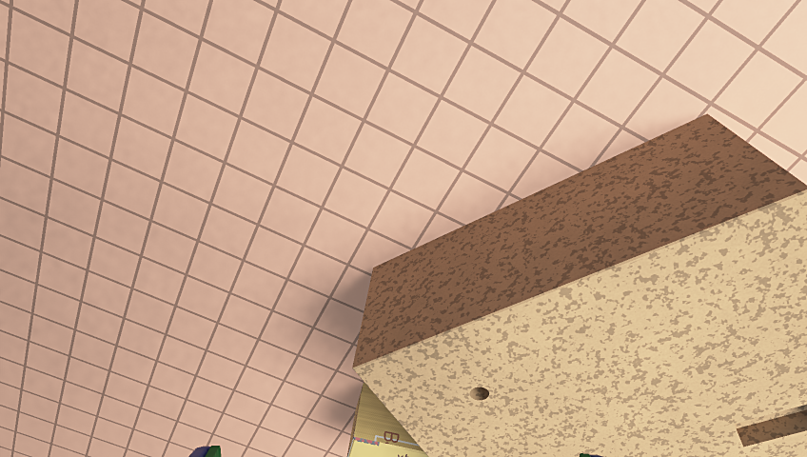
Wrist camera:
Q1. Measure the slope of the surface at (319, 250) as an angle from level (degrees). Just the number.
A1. 0

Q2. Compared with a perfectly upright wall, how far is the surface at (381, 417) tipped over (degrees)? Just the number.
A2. 0

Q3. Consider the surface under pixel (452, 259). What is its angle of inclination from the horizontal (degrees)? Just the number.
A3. 90

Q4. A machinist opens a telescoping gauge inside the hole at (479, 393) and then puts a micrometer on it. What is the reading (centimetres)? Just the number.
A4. 0.7

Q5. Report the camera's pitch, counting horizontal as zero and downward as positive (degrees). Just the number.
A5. 59

